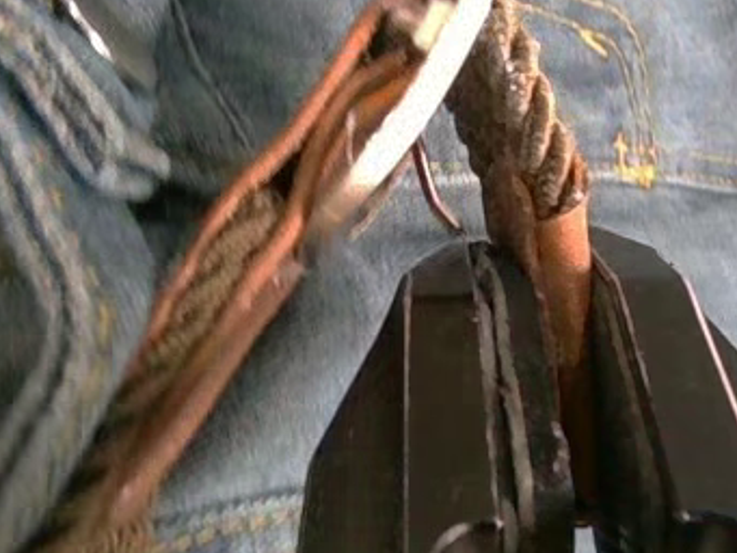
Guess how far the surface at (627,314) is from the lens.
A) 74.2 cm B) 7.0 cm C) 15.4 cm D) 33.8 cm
B) 7.0 cm
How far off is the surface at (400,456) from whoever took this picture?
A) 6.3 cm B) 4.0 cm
A) 6.3 cm
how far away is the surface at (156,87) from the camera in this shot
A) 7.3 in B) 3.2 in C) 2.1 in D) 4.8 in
D) 4.8 in
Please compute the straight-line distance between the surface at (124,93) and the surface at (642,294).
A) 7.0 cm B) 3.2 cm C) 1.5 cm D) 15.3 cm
A) 7.0 cm
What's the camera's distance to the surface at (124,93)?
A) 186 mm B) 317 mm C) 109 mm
C) 109 mm
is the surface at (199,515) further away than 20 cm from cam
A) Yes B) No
B) No
